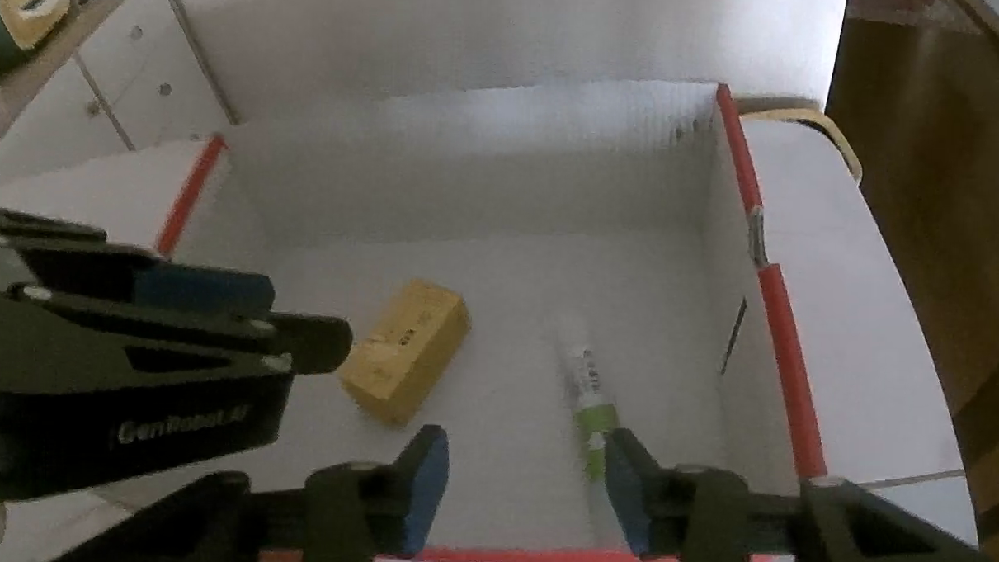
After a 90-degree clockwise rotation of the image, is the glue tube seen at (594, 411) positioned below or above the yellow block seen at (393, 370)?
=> below
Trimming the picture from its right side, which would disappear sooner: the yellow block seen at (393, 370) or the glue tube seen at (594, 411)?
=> the glue tube
